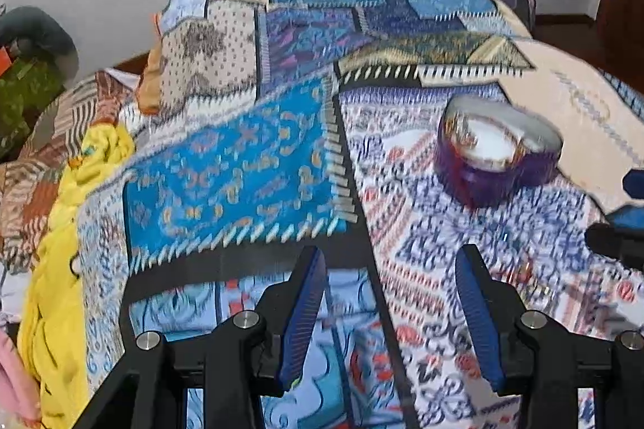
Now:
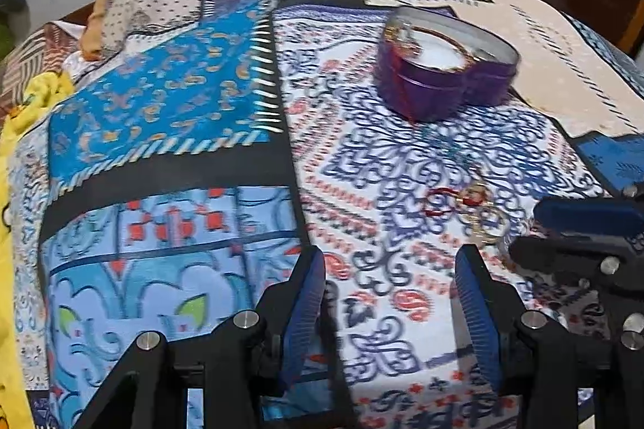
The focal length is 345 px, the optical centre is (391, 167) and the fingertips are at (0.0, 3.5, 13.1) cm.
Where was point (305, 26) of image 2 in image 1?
[369, 111]
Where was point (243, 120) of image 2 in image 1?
[322, 208]
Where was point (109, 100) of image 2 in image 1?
[188, 178]
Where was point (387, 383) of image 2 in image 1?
[450, 426]
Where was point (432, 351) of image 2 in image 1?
[485, 401]
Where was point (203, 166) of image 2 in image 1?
[290, 251]
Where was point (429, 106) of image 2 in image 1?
[484, 192]
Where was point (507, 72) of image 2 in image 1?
[552, 158]
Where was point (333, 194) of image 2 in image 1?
[406, 276]
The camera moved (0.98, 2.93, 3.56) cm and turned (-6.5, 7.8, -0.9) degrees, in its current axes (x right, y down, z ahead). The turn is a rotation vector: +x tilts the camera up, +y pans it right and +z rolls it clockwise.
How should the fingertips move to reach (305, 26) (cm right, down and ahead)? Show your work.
Same point in image 1: (369, 111)
Lens distortion: too large to triangulate
Estimated depth ≈ 25.1 cm
Right of the camera ≈ -6.8 cm
Down from the camera ≈ -11.2 cm
From the fingertips = (right, down, depth) − fingertips = (-6.8, -11.2, 25.1) − (0.0, 3.5, 13.1) = (-6.8, -14.7, 12.0) cm
Between the fingers? no
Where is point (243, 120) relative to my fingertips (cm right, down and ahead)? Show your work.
Same point in image 1: (322, 208)
Lens distortion: too large to triangulate
Estimated depth ≈ 19.4 cm
Right of the camera ≈ -8.9 cm
Down from the camera ≈ -2.8 cm
From the fingertips = (right, down, depth) − fingertips = (-8.9, -2.8, 19.4) − (0.0, 3.5, 13.1) = (-8.9, -6.3, 6.3) cm
Between the fingers? no
